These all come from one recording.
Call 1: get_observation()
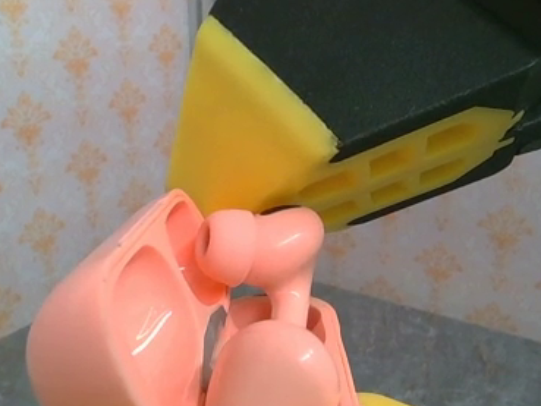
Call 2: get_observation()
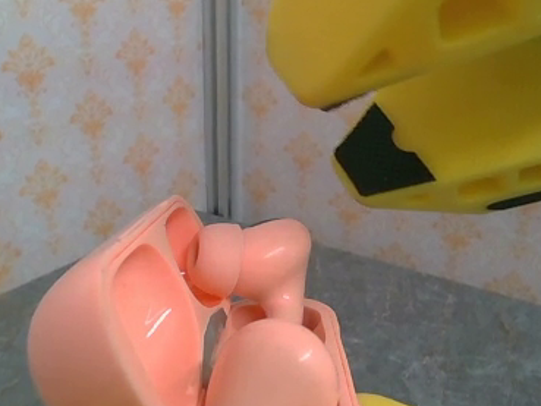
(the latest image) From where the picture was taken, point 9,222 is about 0.580 m away.
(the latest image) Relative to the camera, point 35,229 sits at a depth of 0.609 m.
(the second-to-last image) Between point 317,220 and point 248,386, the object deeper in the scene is point 317,220.
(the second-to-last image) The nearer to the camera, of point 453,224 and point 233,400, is point 233,400.
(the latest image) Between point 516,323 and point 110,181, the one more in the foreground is point 516,323.
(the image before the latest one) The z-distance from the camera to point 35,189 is 0.620 m.
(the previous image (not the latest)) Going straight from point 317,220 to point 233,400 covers 0.044 m.
